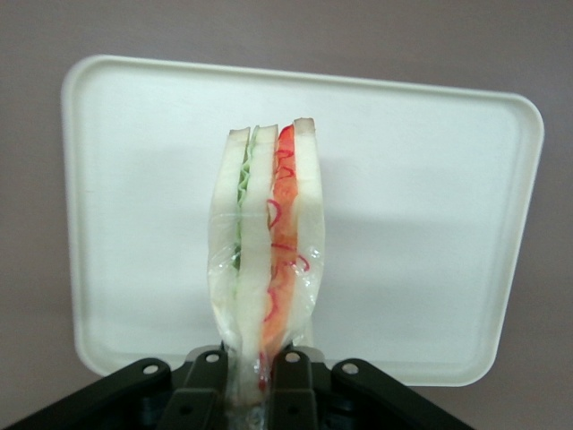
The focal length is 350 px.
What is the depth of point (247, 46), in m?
0.267
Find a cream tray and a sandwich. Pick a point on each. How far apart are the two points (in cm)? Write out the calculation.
Cream tray: at (430, 225), depth ≈ 30.3 cm
Sandwich: at (267, 260), depth ≈ 13.2 cm
Difference in the image plane ≈ 13.2 cm
Depth difference = 30.3 - 13.2 = 17.1 cm
Total distance = √(difference in the image plane² + depth difference²) = √(13.2² + 17.1²) = 21.6 cm
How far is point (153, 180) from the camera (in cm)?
28.1
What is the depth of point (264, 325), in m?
0.123
